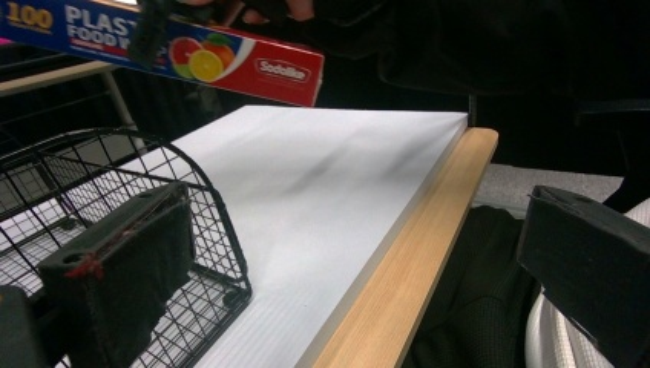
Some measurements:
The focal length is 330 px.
From the lens, point (290, 69) is about 29.1 cm away.
In this image, the depth of point (272, 46) is roughly 28.6 cm.
The Euclidean distance from point (190, 49) to point (313, 82) measures 12.0 cm.
Relative to the camera, point (221, 83) sits at a depth of 30.1 cm.
Looking through the camera, point (190, 49) is about 30.6 cm away.
The camera depth at point (561, 292) is 7.9 cm.
